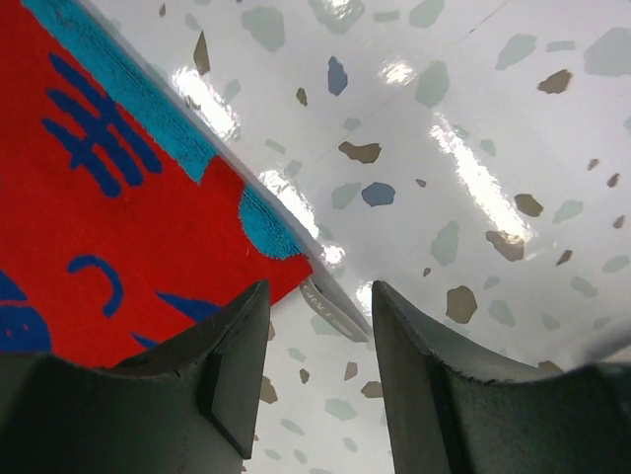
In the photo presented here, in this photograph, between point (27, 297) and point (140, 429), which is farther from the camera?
point (27, 297)

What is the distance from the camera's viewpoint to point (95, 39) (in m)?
0.18

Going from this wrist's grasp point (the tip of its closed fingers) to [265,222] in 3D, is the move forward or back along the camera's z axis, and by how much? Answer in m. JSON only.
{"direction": "forward", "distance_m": 0.044}

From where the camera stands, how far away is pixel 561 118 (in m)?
0.16

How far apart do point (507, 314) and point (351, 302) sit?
7.9 cm

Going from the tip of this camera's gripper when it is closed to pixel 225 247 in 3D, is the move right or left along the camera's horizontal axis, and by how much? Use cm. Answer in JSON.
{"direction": "left", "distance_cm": 5.0}

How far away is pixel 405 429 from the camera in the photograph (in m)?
0.09

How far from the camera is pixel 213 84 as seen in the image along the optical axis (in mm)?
184

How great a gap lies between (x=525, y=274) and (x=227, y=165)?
15.6cm

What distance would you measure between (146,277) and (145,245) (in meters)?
0.02

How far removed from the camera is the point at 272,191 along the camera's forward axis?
7.73 inches

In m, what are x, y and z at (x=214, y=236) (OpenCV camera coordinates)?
(-0.057, -0.003, 0.203)

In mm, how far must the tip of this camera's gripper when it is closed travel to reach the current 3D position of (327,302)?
63

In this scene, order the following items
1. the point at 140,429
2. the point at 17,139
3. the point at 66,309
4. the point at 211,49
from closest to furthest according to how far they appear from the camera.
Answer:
the point at 140,429 < the point at 211,49 < the point at 17,139 < the point at 66,309

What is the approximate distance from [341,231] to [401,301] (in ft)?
0.28

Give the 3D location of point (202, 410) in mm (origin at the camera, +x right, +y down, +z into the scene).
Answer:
(-21, 29, 68)

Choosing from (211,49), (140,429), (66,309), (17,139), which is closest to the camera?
(140,429)

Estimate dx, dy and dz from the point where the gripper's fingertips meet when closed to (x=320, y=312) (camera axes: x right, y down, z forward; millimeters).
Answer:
(0, 20, 65)

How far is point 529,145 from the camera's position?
16.9cm

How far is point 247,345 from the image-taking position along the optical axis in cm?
10.6

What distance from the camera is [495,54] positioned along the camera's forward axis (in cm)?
16.1

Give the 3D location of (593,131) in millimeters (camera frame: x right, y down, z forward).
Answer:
(115, -47, 163)

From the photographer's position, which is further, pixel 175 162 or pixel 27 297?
pixel 27 297

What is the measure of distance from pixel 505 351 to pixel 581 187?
0.293ft

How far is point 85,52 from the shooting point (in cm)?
18.2

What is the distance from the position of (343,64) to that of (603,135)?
0.380ft
